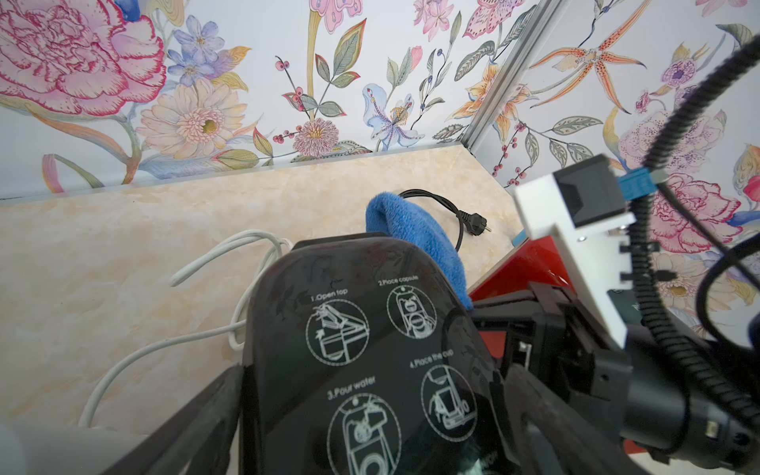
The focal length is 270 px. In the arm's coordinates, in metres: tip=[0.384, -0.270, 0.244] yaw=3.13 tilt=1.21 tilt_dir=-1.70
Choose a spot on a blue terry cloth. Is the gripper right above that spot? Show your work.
Blue terry cloth: at (397, 218)
Going straight down, the gripper lands at: (308, 445)
Gap right in the picture ≈ 0.020 m
Gap up in the picture ≈ 0.098 m
Picture right, in the arm's axes = (cos(yaw), sin(yaw)) = (cos(3.13), sin(3.13)) = (-1.000, 0.012)
Picture up, in the arm's axes = (-sin(yaw), cos(yaw)) = (-0.012, -1.000)
Move = gap right × picture right + gap up × picture up = 0.020 × (-1.000, 0.012) + 0.098 × (-0.012, -1.000) = (-0.021, -0.098) m
Goal = tip + move = (0.384, -0.270) + (-0.021, -0.098) = (0.363, -0.368) m
Length of the move = √((-0.021)² + (-0.098)²) = 0.100 m
Lined up (within 0.02 m)? 0.100 ≥ 0.02, so no
